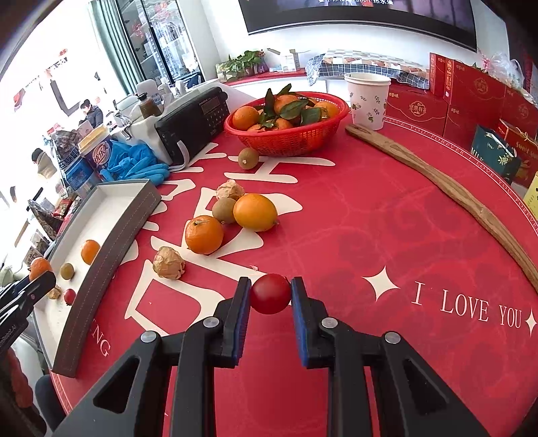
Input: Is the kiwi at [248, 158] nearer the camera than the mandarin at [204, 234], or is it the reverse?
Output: the mandarin
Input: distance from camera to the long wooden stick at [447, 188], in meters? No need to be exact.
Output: 0.16 meters
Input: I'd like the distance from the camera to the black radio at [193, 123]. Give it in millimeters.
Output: 287 millimeters
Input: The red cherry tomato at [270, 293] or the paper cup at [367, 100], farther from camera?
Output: the paper cup
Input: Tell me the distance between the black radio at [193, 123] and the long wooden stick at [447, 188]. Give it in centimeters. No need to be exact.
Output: 36 centimeters
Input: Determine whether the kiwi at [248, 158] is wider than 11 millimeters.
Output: yes
